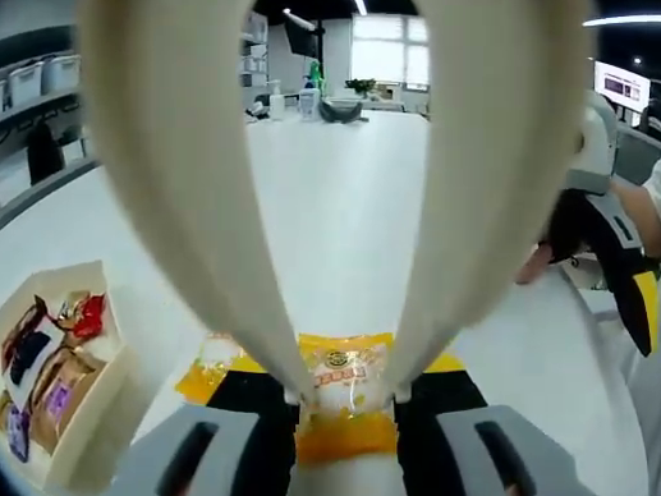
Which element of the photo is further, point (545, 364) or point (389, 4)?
point (389, 4)

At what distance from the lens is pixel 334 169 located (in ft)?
1.438

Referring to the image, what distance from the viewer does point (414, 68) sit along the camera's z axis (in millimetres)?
3723

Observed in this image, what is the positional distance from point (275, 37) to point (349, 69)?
1401 millimetres

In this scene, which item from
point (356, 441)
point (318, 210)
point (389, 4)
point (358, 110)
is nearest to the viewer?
point (356, 441)

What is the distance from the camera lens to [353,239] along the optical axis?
0.829 ft

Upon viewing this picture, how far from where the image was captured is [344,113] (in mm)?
914

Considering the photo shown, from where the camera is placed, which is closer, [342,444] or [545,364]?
[342,444]

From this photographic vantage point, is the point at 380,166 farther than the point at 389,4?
No

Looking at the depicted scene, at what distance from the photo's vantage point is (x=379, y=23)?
3.446m

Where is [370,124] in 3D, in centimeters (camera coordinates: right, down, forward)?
(14.5, -45.9, 92.6)

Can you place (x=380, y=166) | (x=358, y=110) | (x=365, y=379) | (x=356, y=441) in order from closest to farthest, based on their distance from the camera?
(x=356, y=441) < (x=365, y=379) < (x=380, y=166) < (x=358, y=110)

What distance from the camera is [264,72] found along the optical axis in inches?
136.91

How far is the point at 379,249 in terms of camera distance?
0.238 meters

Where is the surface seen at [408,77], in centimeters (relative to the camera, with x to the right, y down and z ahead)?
(130.8, -290.2, 380.0)

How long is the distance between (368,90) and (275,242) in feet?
11.314

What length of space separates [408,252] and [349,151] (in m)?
0.376

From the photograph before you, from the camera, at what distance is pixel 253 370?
0.092m

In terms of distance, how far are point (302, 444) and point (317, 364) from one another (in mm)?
42

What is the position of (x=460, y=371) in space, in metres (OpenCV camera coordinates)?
(0.044, 0.044, 0.078)

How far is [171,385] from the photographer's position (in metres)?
0.122

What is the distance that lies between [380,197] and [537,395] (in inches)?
11.18

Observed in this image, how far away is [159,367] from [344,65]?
482.5 centimetres
